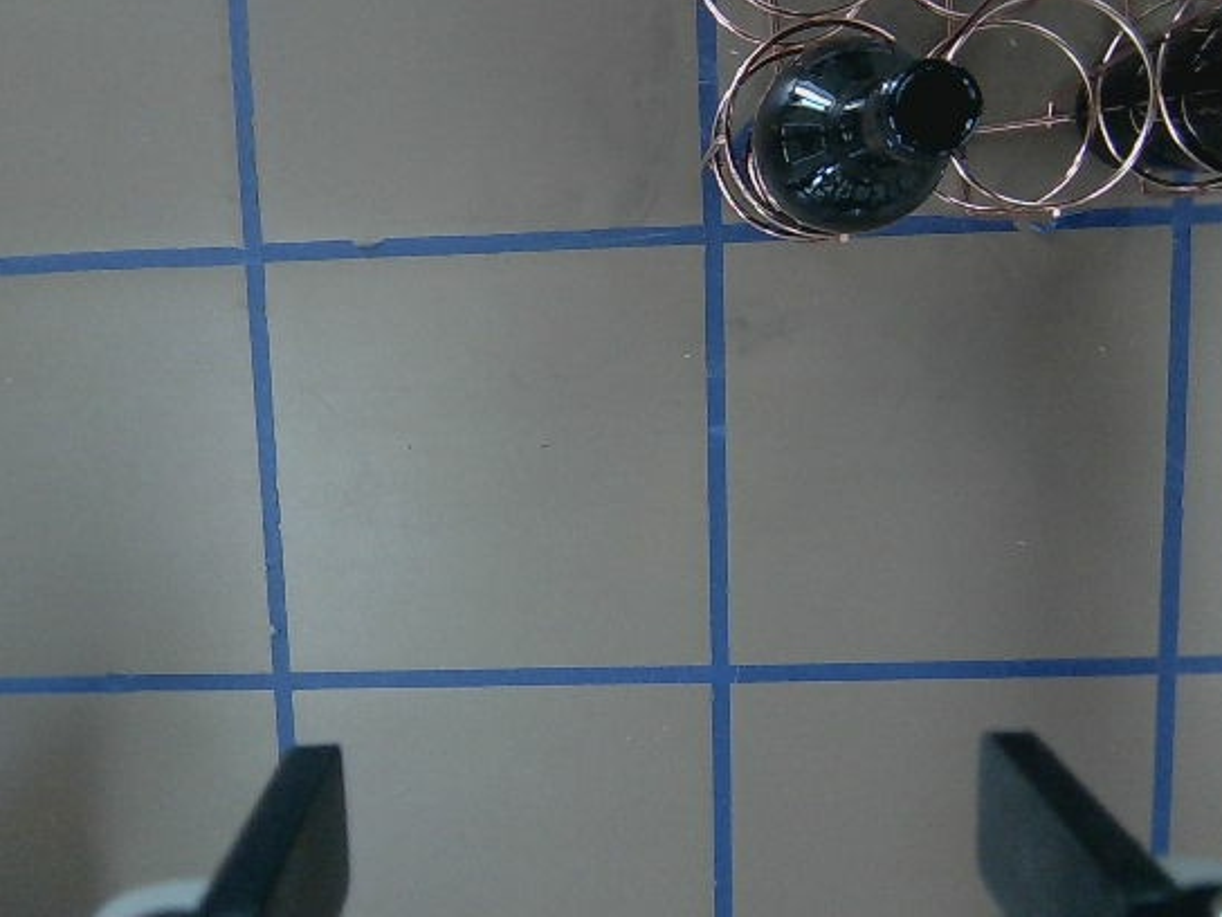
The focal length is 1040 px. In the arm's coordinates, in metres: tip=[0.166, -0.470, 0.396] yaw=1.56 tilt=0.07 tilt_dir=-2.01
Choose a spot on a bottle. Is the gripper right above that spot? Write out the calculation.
Bottle: pixel (825, 165)
Where the gripper would land: (651, 438)
Error right in the picture ~ 0.064 m
Error up in the picture ~ 0.120 m
Picture right, in the arm's axes = (cos(yaw), sin(yaw)) = (cos(1.56), sin(1.56)) = (0.011, 1.000)
Picture up, in the arm's axes = (-sin(yaw), cos(yaw)) = (-1.000, 0.011)
Move = error right * picture right + error up * picture up = 0.064 * (0.011, 1.000) + 0.120 * (-1.000, 0.011) = (-0.119, 0.065) m
New position = tip + move = (0.166, -0.470) + (-0.119, 0.065) = (0.047, -0.405) m
Distance to move = sqrt((-0.119)**2 + 0.065**2) = 0.136 m
Lined up (within 0.02 m)? 0.136 >= 0.02, so no
